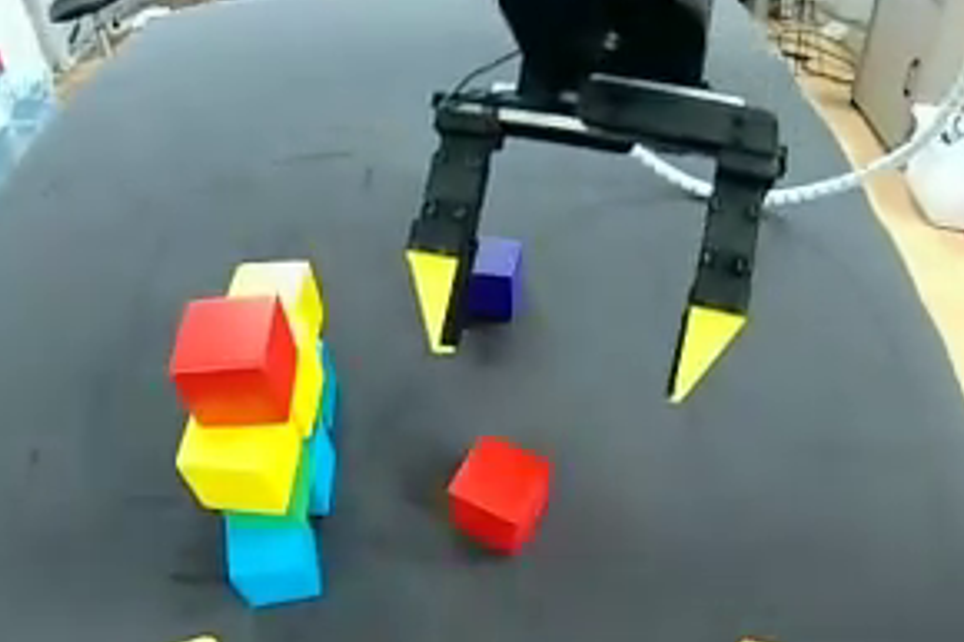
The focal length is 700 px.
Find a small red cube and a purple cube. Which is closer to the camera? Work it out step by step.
Small red cube: at (496, 490), depth ≈ 26.5 cm
Purple cube: at (496, 267), depth ≈ 33.7 cm
Comparison: 26.5 < 33.7
Closer to the camera: small red cube
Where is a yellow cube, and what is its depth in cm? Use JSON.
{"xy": [237, 467], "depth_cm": 20.7}
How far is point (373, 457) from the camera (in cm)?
31.1
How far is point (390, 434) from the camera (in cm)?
31.8
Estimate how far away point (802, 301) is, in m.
0.36
